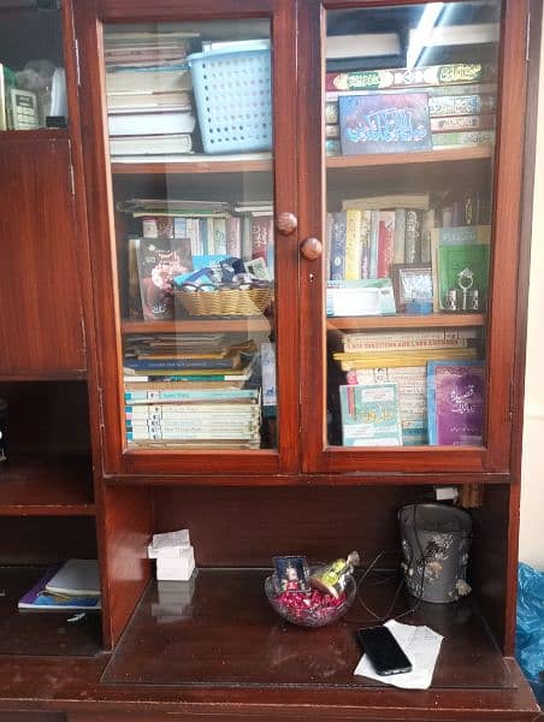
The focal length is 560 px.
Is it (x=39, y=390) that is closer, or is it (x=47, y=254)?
(x=47, y=254)

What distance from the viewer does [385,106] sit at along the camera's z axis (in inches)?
42.9

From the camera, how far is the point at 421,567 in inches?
51.5

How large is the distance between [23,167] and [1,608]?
1006 mm

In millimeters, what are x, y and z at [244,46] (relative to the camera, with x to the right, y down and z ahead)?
(-51, -587, 1051)

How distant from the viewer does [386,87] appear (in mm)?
1090

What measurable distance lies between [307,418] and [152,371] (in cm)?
34

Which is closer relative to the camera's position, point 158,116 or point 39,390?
point 158,116

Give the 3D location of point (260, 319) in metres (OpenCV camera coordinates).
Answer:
(-0.02, -0.08, 1.12)

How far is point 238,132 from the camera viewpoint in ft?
3.59

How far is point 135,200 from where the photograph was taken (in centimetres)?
113

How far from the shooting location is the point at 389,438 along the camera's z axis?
1139 mm

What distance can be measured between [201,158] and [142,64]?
0.70 feet

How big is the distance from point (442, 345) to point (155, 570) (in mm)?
908

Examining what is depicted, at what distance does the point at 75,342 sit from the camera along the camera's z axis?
110 centimetres

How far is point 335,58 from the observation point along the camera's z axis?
41.2 inches

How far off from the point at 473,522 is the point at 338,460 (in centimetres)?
47

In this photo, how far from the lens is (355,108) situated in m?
1.08

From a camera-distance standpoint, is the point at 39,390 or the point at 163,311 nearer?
the point at 163,311

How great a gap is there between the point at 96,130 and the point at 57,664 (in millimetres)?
1041

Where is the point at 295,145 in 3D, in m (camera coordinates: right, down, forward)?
(0.04, -0.39, 1.03)
